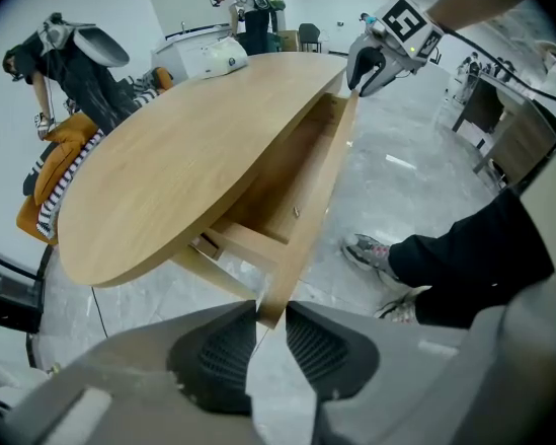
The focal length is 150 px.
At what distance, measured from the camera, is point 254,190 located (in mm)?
233

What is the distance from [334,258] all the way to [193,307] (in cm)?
52.7

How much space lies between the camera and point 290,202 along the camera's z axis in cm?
22.4

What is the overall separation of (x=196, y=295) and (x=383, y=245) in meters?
0.657

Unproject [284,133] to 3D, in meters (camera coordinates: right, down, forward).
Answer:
(0.007, -0.086, 0.135)

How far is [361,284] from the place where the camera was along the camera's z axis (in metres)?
0.470

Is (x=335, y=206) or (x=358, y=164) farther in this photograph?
(x=358, y=164)

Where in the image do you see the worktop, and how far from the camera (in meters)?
[191, 153], 0.124 meters

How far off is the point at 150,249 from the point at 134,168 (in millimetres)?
121

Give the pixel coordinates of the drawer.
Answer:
(315, 179)

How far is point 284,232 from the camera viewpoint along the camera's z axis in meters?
0.204

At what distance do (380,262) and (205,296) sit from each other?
0.591 meters

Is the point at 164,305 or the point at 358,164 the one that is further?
the point at 358,164

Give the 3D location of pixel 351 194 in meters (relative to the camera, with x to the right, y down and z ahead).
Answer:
(0.326, -0.125, 0.639)

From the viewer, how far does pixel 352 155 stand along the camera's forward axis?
75.8 cm

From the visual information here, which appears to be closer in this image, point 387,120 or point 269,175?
point 269,175

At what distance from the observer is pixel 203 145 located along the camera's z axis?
0.419 feet

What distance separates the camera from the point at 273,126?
0.134 m

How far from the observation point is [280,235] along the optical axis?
0.202 meters
